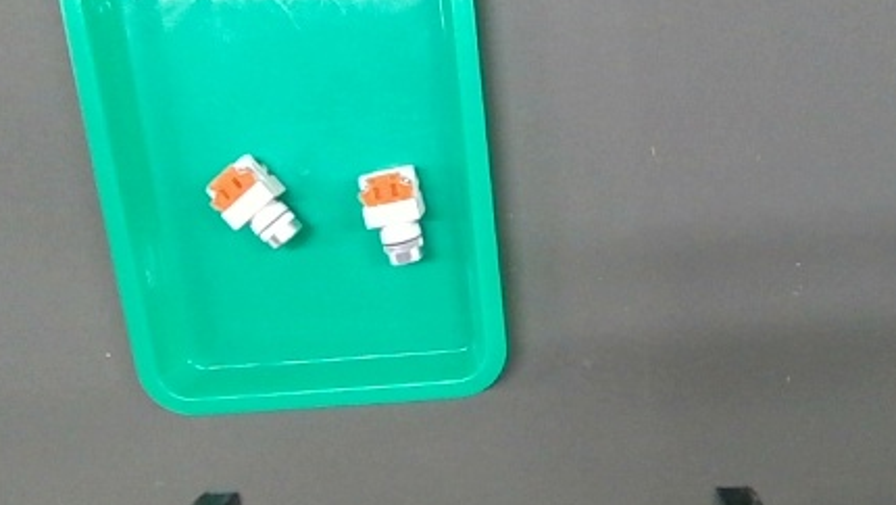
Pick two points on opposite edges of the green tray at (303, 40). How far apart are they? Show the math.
True size ≈ 26.3 cm
Opposite edges: (97, 179), (485, 142)
Apparent size = √((485 − 97)² + (179 − 142)²) = 390 px
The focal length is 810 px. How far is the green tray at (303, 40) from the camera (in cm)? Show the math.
Distance = focal length × true size ÷ apparent size = 810 × 26.3 ÷ 390 = 54.6 cm
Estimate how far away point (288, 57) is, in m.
0.548
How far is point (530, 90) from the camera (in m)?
0.551
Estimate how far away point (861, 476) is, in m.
0.612
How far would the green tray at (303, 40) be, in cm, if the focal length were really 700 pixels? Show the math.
Distance = focal length × true size ÷ apparent size = 700 × 26.3 ÷ 390 = 47.2 cm
